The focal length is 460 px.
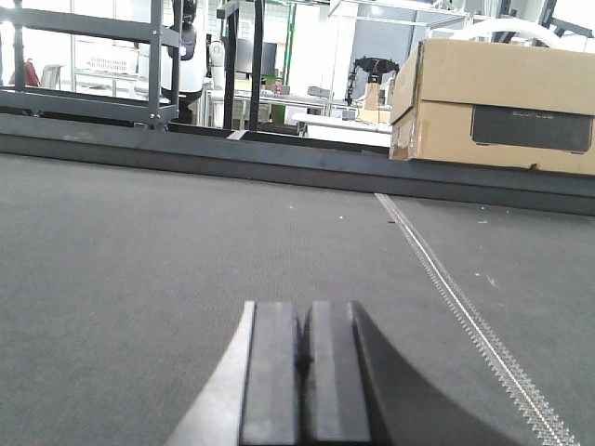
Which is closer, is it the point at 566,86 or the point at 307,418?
the point at 307,418

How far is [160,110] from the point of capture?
1.635 metres

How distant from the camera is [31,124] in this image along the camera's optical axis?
37.36 inches

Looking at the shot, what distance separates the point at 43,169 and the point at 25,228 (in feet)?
1.054

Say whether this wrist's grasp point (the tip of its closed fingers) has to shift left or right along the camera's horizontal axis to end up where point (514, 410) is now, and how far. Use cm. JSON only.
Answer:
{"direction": "right", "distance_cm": 16.2}

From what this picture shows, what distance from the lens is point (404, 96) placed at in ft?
3.376

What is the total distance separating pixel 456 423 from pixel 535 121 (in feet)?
3.182

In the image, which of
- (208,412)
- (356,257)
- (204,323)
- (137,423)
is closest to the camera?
(208,412)

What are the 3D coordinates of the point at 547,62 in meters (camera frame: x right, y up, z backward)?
(0.480, 0.280, -0.893)

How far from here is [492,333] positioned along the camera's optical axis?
455 mm

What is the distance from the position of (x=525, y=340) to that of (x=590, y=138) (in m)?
0.646

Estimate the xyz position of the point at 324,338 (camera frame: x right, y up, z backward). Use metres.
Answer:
(0.006, -0.028, -0.099)

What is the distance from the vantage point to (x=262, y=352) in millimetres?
90

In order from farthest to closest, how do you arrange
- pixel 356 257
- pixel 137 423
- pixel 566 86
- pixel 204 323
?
pixel 566 86 > pixel 356 257 > pixel 204 323 > pixel 137 423

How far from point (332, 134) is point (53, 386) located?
2031mm

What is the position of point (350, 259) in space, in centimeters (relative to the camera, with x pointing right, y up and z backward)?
(7.0, -6.8, -60.0)

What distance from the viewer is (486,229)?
0.791 m

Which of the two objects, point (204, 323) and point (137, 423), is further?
point (204, 323)

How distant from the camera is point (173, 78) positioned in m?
1.886

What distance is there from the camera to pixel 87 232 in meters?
0.598

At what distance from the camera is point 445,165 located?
3.097 feet

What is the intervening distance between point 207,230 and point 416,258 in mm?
291

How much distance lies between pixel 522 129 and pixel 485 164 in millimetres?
95

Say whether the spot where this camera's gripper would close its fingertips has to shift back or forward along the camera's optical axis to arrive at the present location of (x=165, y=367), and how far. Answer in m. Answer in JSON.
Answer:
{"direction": "forward", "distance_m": 0.232}

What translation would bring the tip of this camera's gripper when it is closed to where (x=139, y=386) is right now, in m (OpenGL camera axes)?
(-0.112, -0.097, -0.209)

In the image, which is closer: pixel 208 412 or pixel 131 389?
pixel 208 412

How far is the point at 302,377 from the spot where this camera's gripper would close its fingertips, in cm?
3.2
